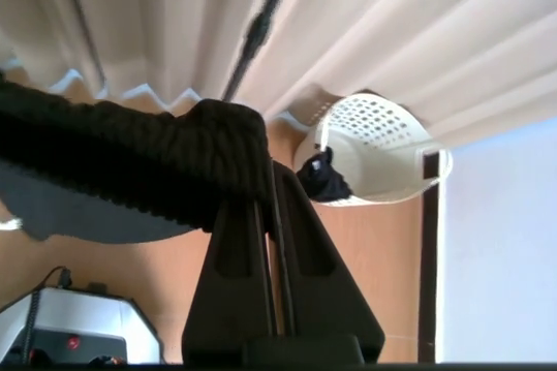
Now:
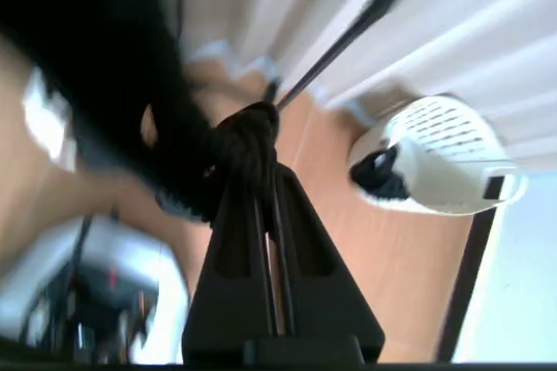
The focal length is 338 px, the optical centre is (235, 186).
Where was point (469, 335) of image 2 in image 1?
[444, 310]
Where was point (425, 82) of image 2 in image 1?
[342, 82]
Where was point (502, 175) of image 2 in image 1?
[436, 152]
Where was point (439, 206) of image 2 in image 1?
[385, 194]
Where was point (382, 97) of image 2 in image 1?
[310, 102]
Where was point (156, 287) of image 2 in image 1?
[123, 345]
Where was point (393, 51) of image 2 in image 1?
[302, 62]
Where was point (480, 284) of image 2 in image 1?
[441, 259]
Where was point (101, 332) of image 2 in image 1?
out of view
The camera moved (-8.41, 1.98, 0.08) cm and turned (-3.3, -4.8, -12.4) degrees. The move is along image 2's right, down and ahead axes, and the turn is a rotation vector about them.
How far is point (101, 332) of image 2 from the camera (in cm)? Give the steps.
Same point in image 1: out of view, so can't triangulate
Depth ≈ 95.3 cm
